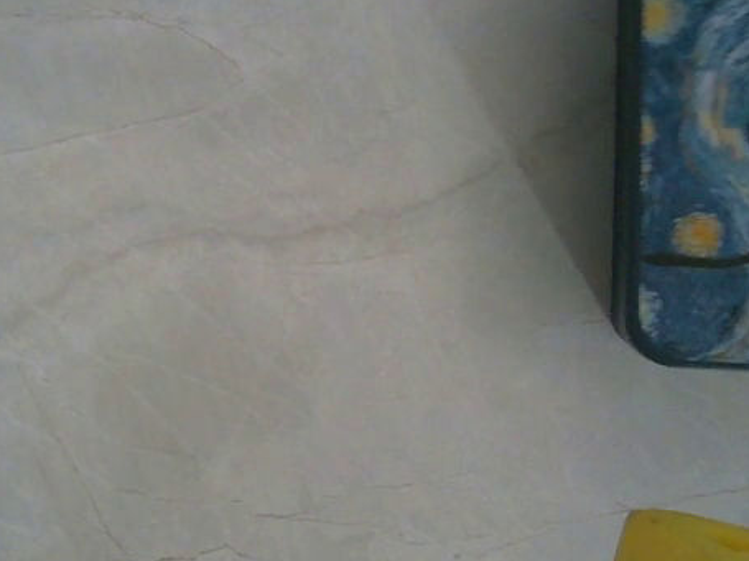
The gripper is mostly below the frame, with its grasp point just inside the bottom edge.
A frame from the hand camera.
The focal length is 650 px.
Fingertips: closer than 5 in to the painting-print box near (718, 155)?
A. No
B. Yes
A
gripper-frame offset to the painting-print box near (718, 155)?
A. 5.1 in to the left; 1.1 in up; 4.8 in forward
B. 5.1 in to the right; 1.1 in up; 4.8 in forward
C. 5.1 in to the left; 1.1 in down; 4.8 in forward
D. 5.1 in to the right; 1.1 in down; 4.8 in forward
B
